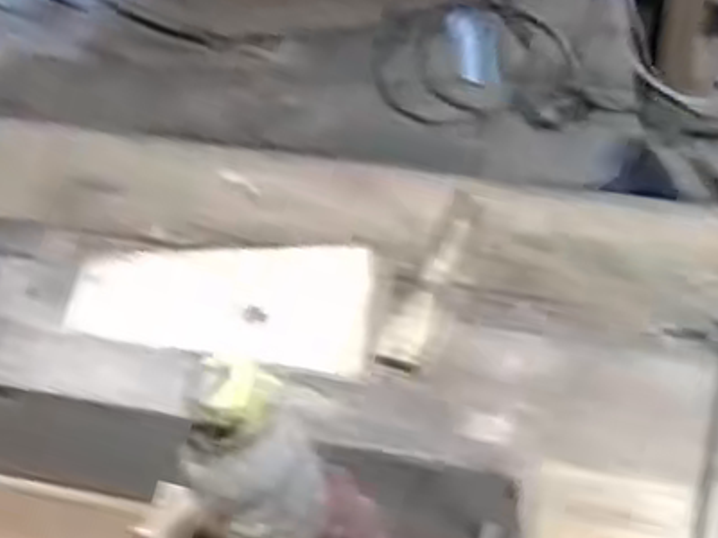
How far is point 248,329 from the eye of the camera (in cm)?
80.6

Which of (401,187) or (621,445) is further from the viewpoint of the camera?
(401,187)

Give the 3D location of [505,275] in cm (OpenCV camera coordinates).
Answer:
(10.4, 0.4, 85.5)

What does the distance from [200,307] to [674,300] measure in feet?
1.040

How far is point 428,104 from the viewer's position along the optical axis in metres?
2.352

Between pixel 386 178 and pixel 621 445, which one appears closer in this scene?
pixel 621 445

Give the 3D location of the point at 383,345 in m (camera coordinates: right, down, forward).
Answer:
(0.016, 0.050, 0.793)

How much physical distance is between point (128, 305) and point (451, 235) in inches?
8.85

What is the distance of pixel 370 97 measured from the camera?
235.2 cm

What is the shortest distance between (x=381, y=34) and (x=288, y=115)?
0.449 meters

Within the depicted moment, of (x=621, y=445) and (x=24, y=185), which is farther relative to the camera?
(x=24, y=185)

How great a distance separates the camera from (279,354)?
0.794 m

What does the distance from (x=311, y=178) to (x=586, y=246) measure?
0.218 m

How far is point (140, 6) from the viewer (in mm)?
2797

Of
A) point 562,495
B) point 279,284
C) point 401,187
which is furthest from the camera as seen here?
point 401,187

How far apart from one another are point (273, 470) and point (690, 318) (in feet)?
1.171

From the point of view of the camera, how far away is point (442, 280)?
2.706ft

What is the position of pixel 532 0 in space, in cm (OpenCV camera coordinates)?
(36.4, -56.4, 254.0)

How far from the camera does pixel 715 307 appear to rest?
0.792 m

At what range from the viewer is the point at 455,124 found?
235.1cm

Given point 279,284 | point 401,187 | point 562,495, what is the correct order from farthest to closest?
point 401,187, point 279,284, point 562,495

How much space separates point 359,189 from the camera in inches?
36.02

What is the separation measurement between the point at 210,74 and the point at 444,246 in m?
2.016
